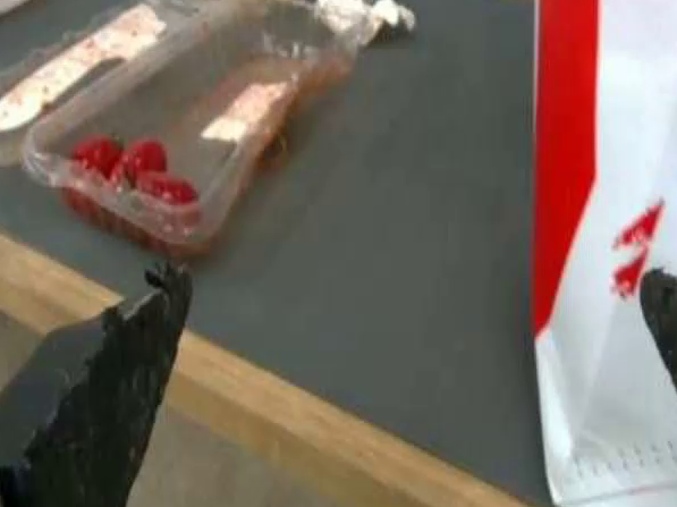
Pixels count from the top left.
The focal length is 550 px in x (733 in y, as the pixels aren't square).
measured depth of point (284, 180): 306 millimeters
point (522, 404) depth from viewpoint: 215 millimeters
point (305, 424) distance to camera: 212 millimeters
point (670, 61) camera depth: 129 millimeters
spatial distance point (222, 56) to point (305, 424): 220 millimeters
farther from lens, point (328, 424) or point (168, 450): point (168, 450)
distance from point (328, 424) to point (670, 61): 145 millimeters
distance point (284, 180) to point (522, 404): 156 millimeters
